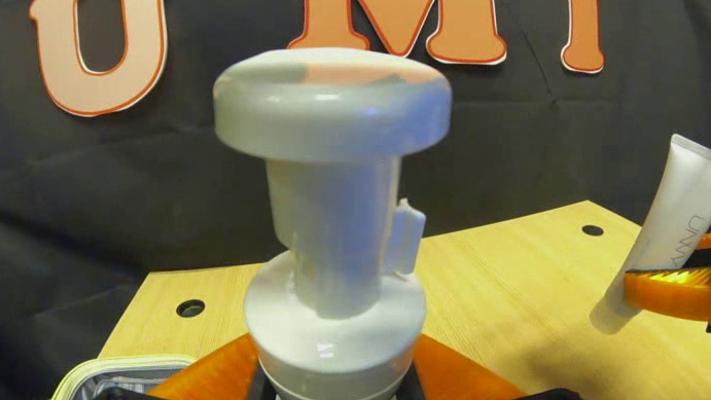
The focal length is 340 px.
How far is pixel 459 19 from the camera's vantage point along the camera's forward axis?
16.16 inches

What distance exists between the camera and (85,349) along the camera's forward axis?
1.507 ft

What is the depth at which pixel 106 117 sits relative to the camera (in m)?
0.365

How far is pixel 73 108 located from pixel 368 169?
53.5 cm

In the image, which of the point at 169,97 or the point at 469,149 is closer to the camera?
the point at 169,97

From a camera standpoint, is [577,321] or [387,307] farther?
[577,321]

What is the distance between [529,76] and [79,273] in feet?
3.221

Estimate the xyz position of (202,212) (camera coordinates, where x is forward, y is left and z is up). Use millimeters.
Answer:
(486, 247, -24)

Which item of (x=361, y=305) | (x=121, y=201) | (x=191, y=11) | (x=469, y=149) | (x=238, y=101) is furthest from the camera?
(x=469, y=149)

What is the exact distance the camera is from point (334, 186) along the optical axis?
0.057m

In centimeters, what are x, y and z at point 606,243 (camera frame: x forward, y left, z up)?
(52.9, -52.8, -10.7)

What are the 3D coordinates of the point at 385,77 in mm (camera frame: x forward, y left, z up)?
(51, -5, 23)

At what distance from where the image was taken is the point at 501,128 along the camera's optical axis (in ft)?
1.758

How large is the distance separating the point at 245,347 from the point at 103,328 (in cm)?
68.4

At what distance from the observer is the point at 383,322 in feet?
0.265

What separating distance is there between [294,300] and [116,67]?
1.559 ft

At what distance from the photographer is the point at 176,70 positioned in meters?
0.365

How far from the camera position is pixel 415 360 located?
0.108 m

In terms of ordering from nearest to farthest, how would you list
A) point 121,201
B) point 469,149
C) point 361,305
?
point 361,305
point 121,201
point 469,149

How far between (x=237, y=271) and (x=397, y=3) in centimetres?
58.4

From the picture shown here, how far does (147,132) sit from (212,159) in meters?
0.113

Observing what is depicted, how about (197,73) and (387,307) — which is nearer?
(387,307)

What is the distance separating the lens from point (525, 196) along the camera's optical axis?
2.105 feet
